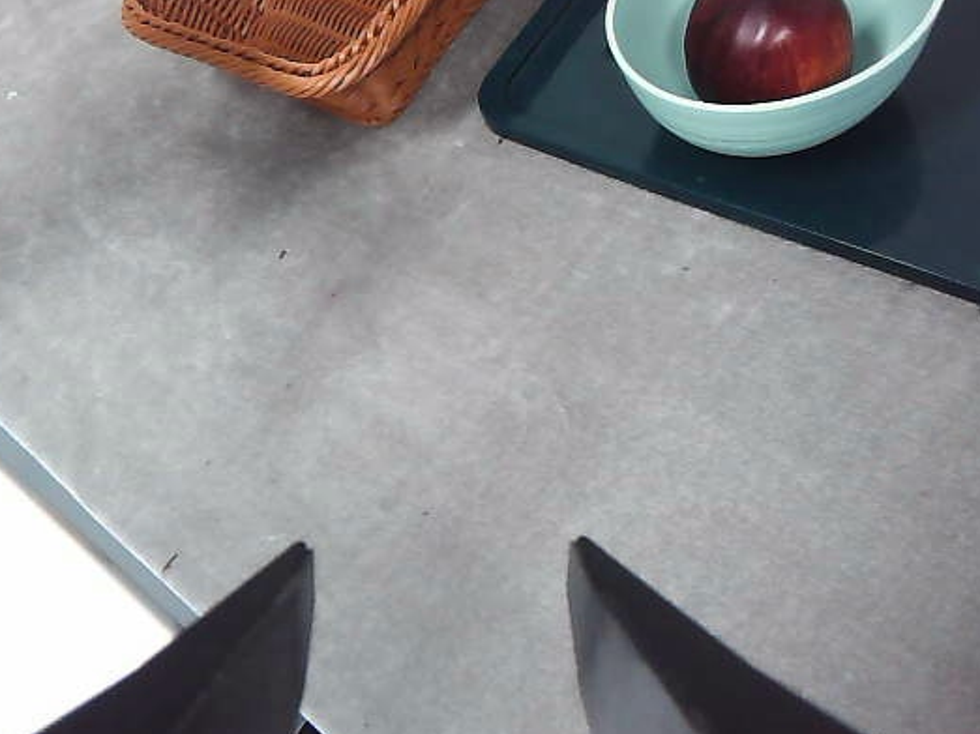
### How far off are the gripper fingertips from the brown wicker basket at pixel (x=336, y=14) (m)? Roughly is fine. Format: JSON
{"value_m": 0.43}

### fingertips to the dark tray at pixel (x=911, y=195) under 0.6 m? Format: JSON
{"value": true}

